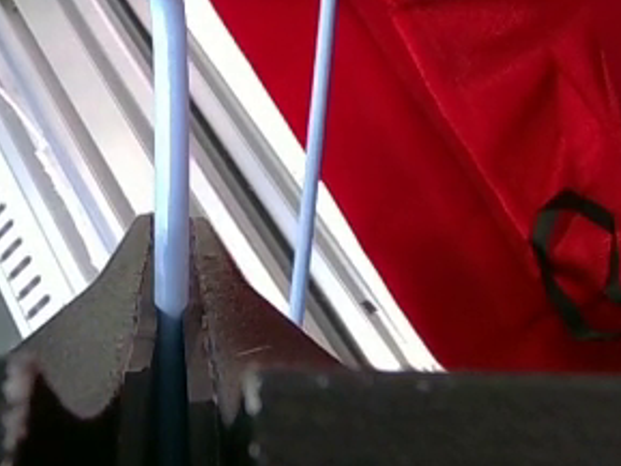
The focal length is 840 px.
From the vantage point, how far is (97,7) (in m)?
0.375

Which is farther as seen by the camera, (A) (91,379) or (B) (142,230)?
(B) (142,230)

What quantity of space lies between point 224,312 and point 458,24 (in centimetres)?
19.5

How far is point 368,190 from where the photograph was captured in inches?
11.22

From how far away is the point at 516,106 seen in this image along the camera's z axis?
268mm

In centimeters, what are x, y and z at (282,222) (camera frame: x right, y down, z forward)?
(-1.2, -0.5, 33.7)

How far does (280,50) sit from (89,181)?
0.128 metres

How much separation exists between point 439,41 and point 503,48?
21 mm

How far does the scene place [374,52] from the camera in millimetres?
287

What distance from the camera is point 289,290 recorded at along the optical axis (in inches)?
13.05

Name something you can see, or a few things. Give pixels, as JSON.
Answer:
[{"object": "hanger wire", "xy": [172, 89]}]

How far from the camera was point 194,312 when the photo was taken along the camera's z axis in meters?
0.100

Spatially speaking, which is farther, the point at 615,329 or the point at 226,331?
the point at 615,329

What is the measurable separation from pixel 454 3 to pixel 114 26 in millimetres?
173

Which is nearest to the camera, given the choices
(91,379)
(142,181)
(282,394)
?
(282,394)

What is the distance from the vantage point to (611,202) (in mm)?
248

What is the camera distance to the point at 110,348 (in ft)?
0.284

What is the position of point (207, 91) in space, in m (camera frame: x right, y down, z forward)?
(-0.044, -0.061, 0.357)
